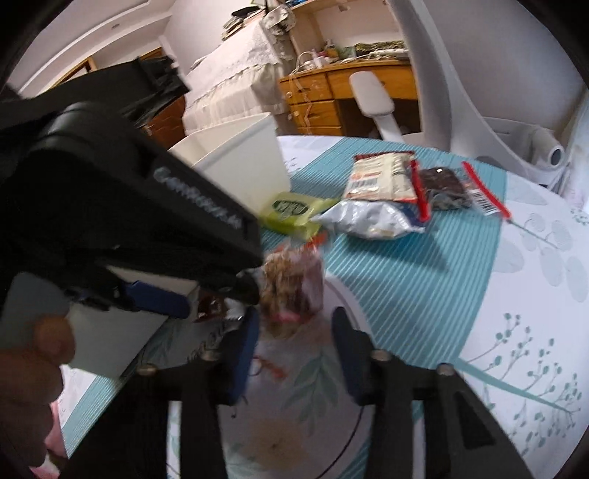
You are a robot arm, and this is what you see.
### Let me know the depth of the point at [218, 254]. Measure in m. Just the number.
0.073

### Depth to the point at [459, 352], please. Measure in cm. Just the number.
9.1

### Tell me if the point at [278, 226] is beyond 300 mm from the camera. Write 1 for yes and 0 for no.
0

